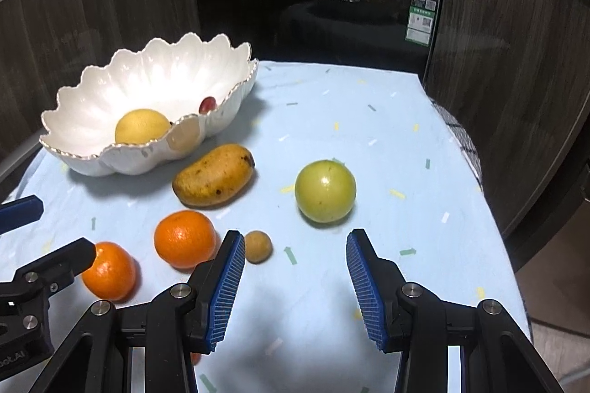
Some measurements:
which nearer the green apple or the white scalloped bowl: The green apple
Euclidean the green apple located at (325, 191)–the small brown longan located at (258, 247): 6.2cm
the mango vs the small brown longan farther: The mango
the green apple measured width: 4.6cm
